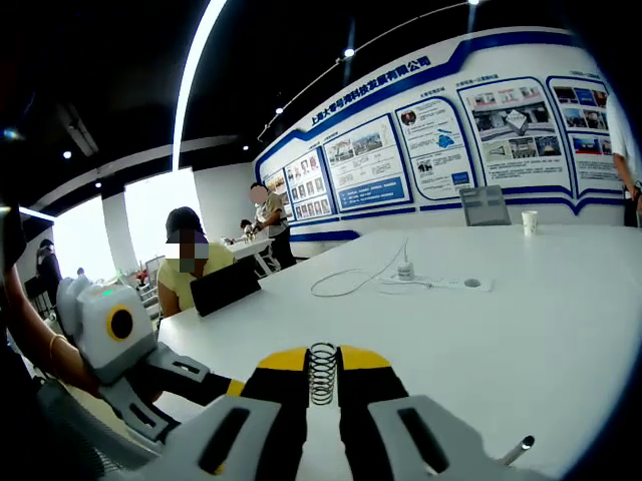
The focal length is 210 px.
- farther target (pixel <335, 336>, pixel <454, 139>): pixel <454, 139>
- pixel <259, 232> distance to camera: 2.6 metres
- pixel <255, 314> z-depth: 0.5 metres
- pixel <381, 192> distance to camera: 2.4 metres
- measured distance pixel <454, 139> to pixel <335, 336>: 2.1 metres
